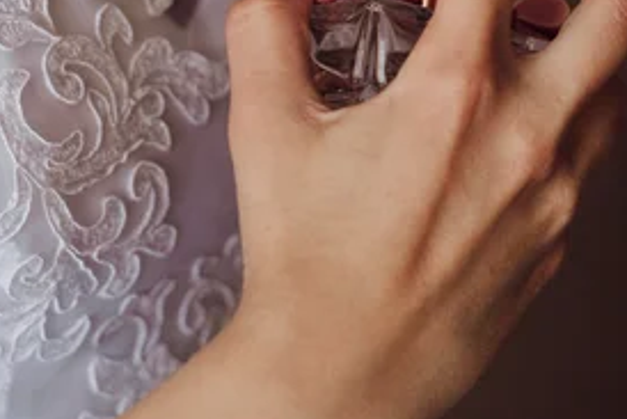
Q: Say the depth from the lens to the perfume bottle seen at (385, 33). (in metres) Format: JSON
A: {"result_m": 0.475}
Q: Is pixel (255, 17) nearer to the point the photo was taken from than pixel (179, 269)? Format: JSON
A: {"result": true}
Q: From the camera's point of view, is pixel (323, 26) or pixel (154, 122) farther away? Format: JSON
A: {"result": "pixel (154, 122)"}
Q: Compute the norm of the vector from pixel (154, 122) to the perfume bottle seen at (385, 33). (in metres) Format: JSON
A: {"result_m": 0.105}
